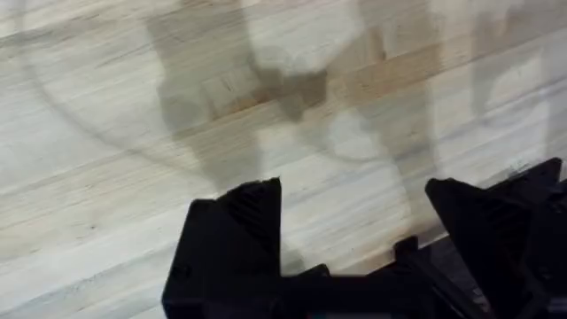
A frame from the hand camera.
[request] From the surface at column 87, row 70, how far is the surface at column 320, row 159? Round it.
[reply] 29 cm
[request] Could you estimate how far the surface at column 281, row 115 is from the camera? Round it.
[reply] 41 cm
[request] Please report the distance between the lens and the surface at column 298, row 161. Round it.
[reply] 44 cm
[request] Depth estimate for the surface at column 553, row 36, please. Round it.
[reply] 50 cm
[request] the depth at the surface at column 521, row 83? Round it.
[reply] 51 cm
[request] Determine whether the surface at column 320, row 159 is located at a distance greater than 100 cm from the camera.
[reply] nope
